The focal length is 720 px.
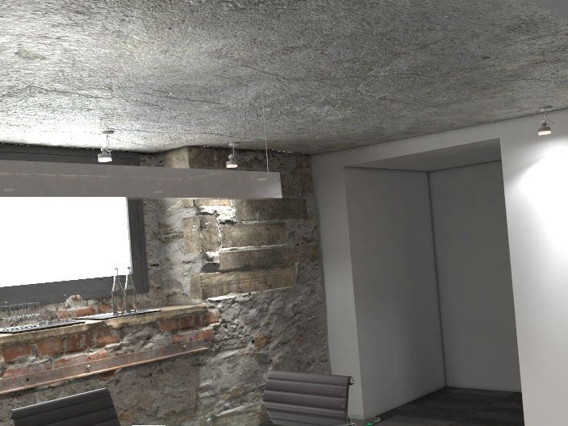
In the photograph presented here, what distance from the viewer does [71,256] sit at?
449 centimetres

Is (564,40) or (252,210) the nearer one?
(564,40)

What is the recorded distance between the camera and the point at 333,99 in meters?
3.71

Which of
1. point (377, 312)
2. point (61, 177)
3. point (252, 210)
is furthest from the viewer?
point (377, 312)

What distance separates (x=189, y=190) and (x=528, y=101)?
7.87ft

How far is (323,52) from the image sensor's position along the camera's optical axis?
2.78 metres

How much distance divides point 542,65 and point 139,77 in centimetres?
182

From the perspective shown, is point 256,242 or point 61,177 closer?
point 61,177

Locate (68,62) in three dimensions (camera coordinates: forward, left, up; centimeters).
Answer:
(263, 79, 55)

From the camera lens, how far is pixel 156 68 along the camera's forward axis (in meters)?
2.81

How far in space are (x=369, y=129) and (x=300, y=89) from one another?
1.49 m

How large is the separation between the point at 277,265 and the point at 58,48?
3205 mm

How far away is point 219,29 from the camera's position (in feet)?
7.84

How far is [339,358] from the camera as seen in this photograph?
226 inches

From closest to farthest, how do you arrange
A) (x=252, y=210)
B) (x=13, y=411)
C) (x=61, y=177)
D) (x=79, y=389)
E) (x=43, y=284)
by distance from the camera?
(x=61, y=177) < (x=13, y=411) < (x=79, y=389) < (x=43, y=284) < (x=252, y=210)

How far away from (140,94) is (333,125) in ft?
5.23

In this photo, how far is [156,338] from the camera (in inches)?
174

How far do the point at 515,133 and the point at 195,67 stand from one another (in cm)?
272

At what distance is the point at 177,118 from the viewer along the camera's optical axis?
152 inches

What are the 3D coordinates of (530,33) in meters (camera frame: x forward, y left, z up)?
(2.76, -0.94, 0.68)

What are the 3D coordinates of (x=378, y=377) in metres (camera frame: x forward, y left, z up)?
(5.81, -0.77, -1.34)

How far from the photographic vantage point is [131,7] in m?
2.12

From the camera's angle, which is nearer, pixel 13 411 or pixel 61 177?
pixel 61 177
